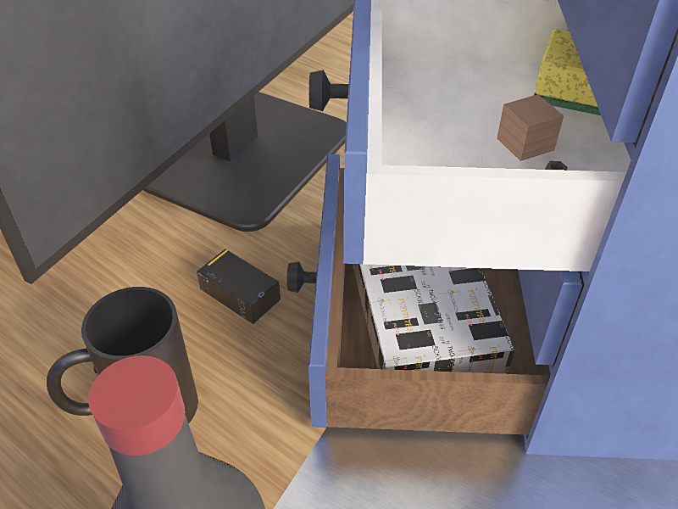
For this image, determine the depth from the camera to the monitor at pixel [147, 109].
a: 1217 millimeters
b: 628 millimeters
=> b: 628 millimeters
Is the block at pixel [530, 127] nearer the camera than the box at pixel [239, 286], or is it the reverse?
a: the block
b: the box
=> a: the block
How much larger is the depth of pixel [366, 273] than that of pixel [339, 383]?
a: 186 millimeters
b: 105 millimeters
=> b: 105 millimeters
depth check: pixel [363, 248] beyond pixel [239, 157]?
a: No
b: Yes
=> a: No
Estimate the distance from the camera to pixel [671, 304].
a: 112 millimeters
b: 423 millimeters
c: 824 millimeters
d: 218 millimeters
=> b: 423 millimeters
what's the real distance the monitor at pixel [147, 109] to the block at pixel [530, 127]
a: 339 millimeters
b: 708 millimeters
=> a: 339 millimeters
